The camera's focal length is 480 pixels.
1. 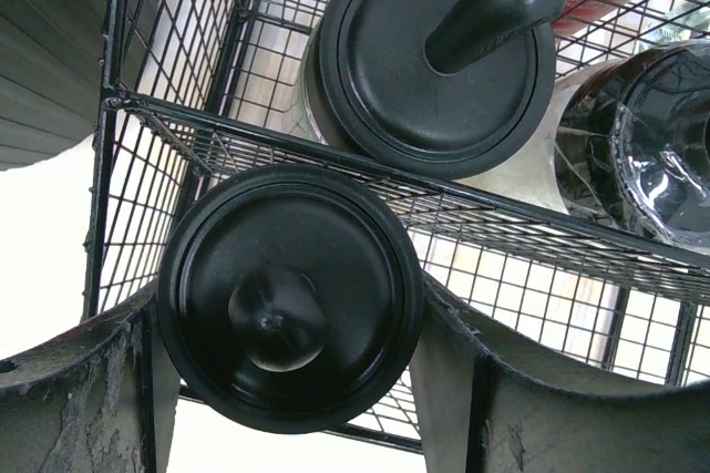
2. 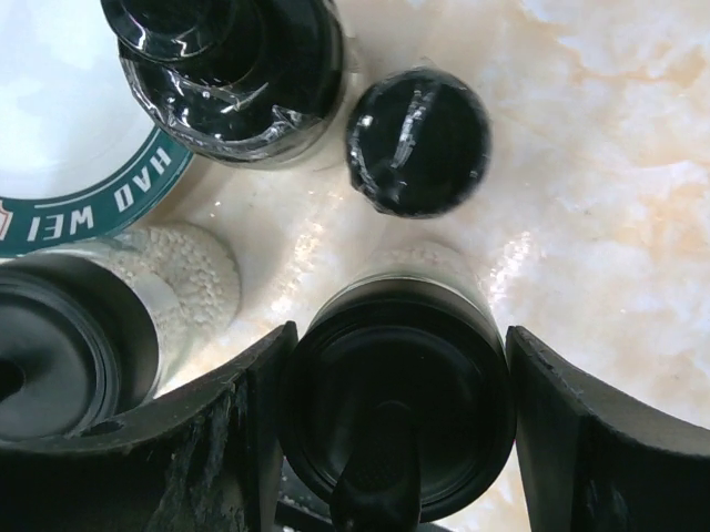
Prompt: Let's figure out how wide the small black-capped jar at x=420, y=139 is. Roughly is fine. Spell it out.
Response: Four centimetres

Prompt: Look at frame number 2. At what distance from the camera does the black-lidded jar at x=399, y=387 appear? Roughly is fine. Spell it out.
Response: Eleven centimetres

